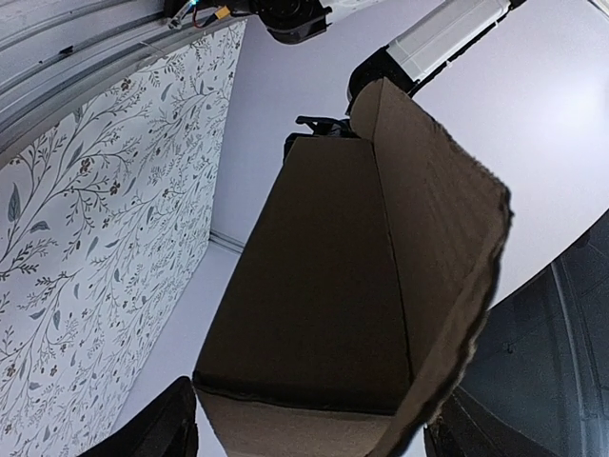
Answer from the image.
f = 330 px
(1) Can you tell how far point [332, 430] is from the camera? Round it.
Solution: 0.06 m.
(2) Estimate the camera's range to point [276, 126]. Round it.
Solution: 0.69 m.
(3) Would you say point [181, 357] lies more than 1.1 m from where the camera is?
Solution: No.
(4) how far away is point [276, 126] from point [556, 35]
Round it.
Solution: 0.62 m.
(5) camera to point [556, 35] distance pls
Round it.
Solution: 0.41 m.
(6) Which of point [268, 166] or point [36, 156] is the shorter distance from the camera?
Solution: Point [36, 156].
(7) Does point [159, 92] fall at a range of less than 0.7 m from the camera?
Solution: Yes.
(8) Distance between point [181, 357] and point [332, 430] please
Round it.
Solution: 0.84 m.
